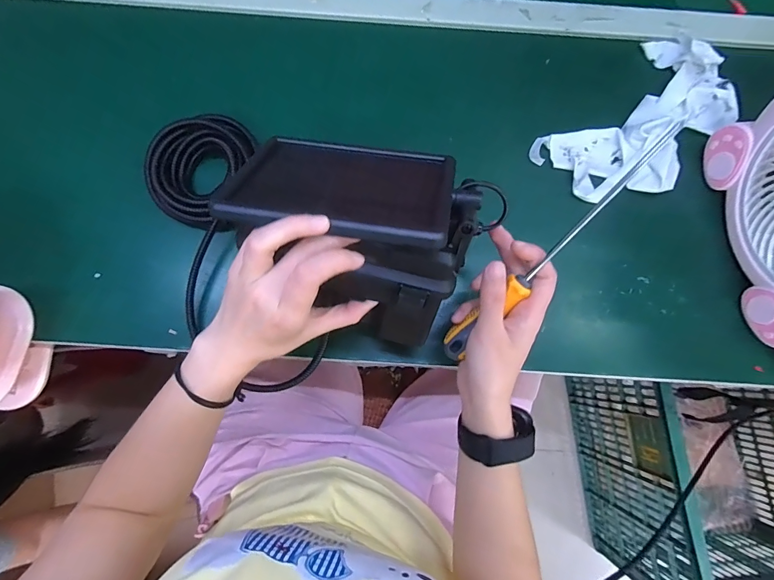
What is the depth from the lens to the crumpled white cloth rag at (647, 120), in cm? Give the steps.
Edges: (572, 194), (724, 58)
Real size across the line of sight: about 22.9 cm
Size in pixels = sqrt((724 - 572)^2 + (194 - 58)^2) = 204 px
Focal length: about 390 px
Depth = focal length * real size / size in pixels = 390 * 22.9 / 204 = 43.8 cm
